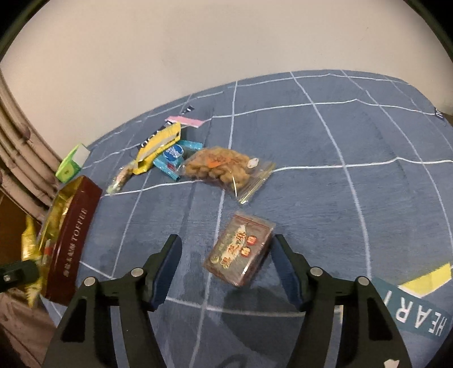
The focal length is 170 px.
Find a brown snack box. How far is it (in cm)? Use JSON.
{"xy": [240, 248], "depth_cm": 11.1}
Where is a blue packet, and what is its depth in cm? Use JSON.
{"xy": [172, 158], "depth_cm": 20.5}
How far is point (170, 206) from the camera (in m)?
0.19
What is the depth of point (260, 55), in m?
0.29
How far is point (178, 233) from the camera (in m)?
0.16
